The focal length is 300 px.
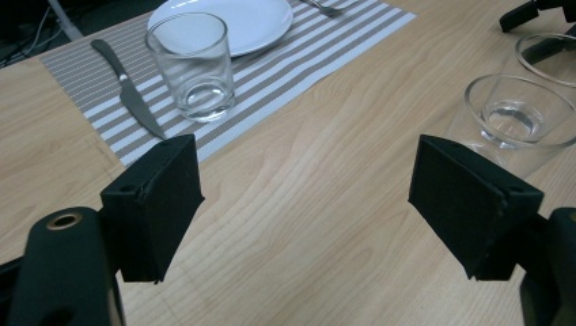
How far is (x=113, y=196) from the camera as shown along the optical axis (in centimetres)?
6.9

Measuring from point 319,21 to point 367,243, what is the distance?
34.4 cm

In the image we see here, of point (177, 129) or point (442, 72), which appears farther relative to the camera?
point (442, 72)

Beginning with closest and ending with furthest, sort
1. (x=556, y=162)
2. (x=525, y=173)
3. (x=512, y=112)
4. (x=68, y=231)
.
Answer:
(x=68, y=231), (x=525, y=173), (x=512, y=112), (x=556, y=162)

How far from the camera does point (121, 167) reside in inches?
11.06

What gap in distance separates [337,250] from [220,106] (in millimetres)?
188

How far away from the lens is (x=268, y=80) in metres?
0.355

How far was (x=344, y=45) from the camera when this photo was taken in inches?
15.70

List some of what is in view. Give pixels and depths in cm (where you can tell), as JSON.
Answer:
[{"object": "table knife", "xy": [128, 87], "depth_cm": 34.4}, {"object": "fork", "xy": [319, 6]}, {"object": "clear tumbler", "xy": [511, 118]}, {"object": "wooden table", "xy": [319, 224], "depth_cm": 24.4}, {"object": "white plate", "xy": [231, 23]}, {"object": "striped placemat", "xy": [299, 64], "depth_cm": 37.3}]

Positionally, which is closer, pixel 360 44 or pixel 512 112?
pixel 512 112

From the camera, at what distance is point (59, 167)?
28.3 centimetres

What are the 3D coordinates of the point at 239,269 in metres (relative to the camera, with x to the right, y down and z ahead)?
(-0.037, 0.081, 0.223)

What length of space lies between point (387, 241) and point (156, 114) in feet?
0.880

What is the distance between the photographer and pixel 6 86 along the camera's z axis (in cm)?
35.6

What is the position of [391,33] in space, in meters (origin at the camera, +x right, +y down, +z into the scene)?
(0.147, -0.184, 0.415)

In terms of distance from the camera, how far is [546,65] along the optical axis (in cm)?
35.9

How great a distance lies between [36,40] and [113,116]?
1794mm

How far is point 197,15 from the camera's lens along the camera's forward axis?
288mm
